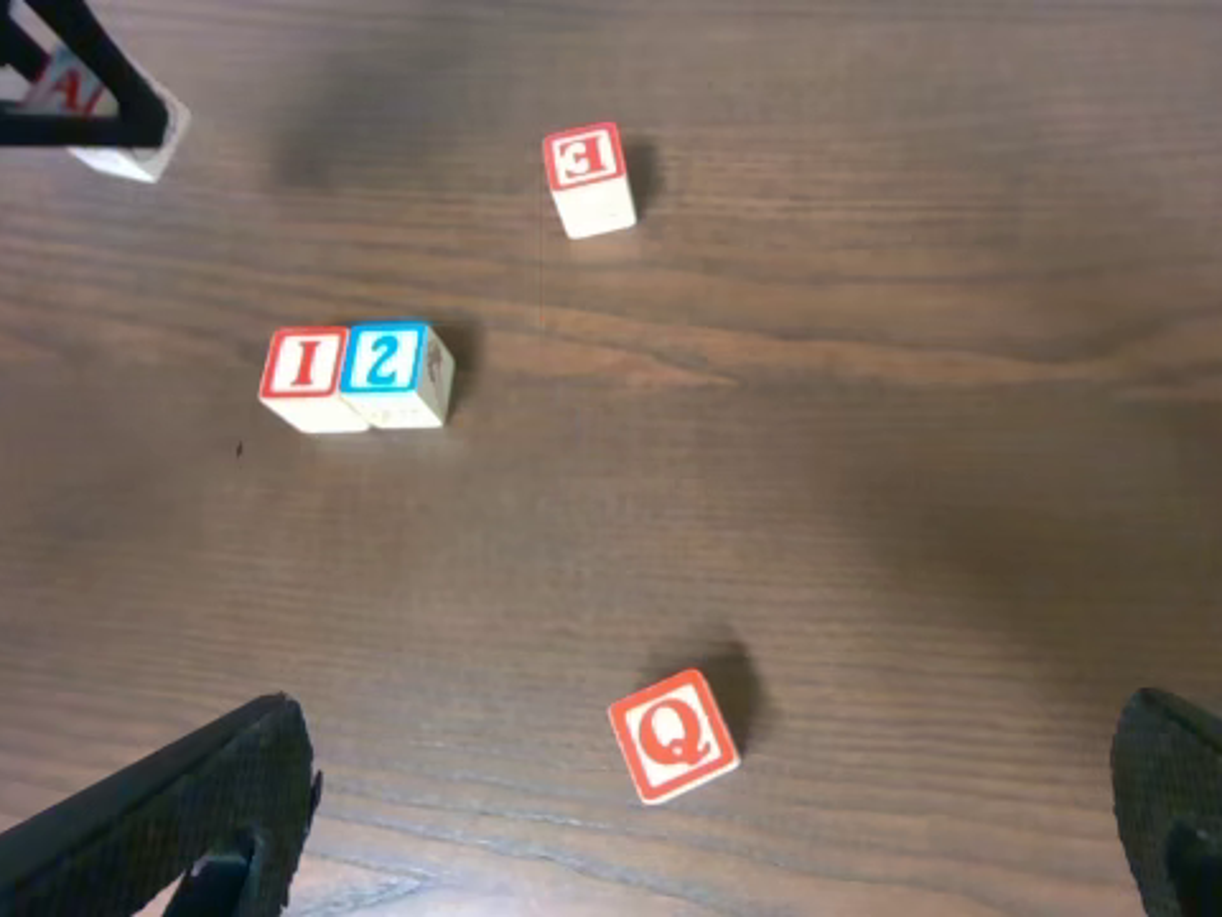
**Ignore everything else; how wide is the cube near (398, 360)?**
About 3.8 centimetres.

